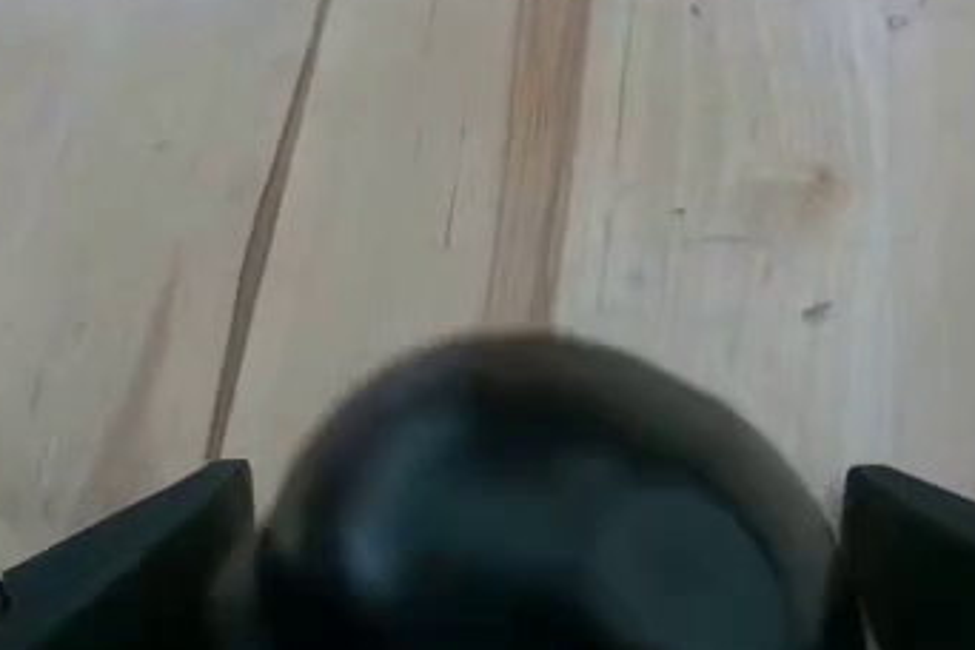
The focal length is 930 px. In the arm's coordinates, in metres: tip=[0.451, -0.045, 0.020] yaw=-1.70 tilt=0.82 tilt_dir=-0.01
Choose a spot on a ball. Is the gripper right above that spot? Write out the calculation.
Ball: at (531, 591)
Spot straight below the gripper: (552, 503)
Gap right in the image ≈ -0.001 m
Gap up in the image ≈ -0.018 m
Image right, in the arm's axes = (cos(yaw), sin(yaw)) = (cos(-1.70), sin(-1.70)) = (-0.129, -0.992)
Image up, in the arm's axes = (-sin(yaw), cos(yaw)) = (0.992, -0.129)
Move = gap right · image right + gap up · image up = -0.001 · (-0.129, -0.992) + (-0.018) · (0.992, -0.129) = (-0.018, 0.003) m
Target = tip + move = (0.451, -0.045) + (-0.018, 0.003) = (0.433, -0.042) m
Distance to move = √((-0.018)² + 0.003²) = 0.018 m
Lined up (within 0.02 m)? 0.018 < 0.02, so yes
